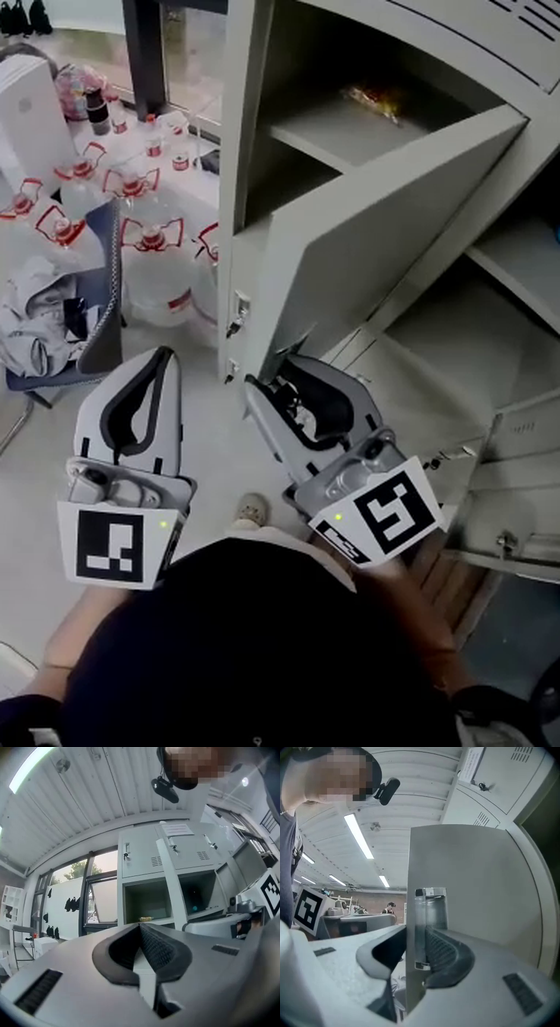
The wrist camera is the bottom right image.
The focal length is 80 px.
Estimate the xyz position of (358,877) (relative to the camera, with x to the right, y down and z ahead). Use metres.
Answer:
(-2.891, -0.477, 3.336)

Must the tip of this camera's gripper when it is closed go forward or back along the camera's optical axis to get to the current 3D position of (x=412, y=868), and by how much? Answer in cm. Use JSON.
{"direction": "forward", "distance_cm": 2.2}

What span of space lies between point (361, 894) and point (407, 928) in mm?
5519

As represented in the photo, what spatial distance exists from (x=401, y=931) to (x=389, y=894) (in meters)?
4.881

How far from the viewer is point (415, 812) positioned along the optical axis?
1.220 m

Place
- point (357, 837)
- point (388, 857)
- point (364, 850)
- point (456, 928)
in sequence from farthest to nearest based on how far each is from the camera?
point (388, 857), point (364, 850), point (357, 837), point (456, 928)

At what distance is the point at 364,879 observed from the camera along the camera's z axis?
142.50 inches

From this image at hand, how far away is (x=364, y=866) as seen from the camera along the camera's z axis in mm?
2699

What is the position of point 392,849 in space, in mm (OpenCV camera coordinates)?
(-754, -1030, 2088)

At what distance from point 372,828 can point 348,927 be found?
1.555 meters

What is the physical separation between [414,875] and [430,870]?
25 mm

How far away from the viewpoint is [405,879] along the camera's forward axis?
3.809 m

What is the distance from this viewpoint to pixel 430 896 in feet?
0.364

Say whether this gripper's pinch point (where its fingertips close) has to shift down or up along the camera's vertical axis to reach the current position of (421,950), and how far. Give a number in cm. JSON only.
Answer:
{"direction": "down", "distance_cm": 3.5}

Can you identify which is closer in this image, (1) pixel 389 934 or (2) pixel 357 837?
(1) pixel 389 934

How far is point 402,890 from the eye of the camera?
4.592 m

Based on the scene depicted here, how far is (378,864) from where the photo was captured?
103.98 inches

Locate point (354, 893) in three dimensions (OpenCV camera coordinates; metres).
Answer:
(-4.053, 0.427, 4.271)

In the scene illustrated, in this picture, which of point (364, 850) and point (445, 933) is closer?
point (445, 933)

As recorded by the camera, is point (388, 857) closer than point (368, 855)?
No

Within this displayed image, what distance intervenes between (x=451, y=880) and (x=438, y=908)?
4.2cm

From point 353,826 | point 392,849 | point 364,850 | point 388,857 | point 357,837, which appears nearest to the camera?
point 353,826

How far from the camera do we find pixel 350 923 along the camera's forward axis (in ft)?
0.327

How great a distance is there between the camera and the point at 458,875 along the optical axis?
11.2 centimetres

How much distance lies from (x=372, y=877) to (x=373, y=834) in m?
2.280

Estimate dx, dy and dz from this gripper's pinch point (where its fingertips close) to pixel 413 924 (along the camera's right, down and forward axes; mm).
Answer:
(1, -2, 0)

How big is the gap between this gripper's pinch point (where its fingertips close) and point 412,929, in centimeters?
0.5
